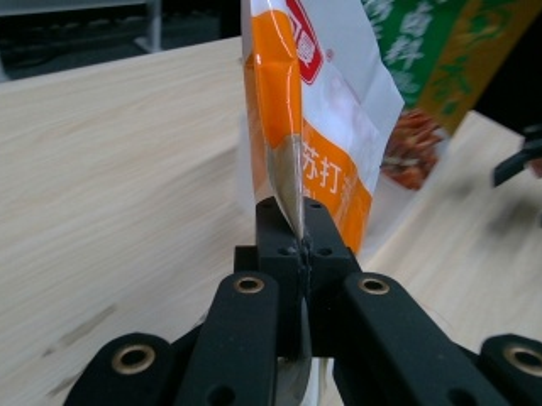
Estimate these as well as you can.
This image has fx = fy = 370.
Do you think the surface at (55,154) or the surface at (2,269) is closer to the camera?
The surface at (2,269) is closer to the camera.
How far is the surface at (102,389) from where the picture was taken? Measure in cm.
Roughly 4.9 centimeters.
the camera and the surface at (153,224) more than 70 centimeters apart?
No.
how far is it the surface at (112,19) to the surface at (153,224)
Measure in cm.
Looks like 222.3 centimeters.
